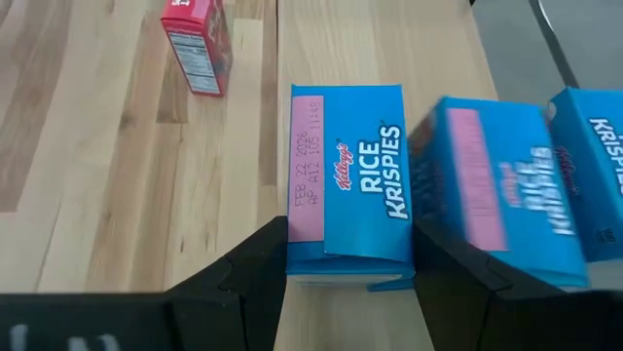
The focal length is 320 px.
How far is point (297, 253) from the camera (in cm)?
9.7
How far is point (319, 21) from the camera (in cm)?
29.1
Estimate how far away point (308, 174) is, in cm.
10.7
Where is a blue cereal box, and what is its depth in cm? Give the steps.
Pixel: (350, 200)
Endpoints: (288, 187), (409, 187)
Size in pixels = 409 - 288 = 121 px
Real size ≈ 4.0 cm
Depth = focal length * real size / size in pixels = 320 * 4.0 / 121 = 10.6 cm
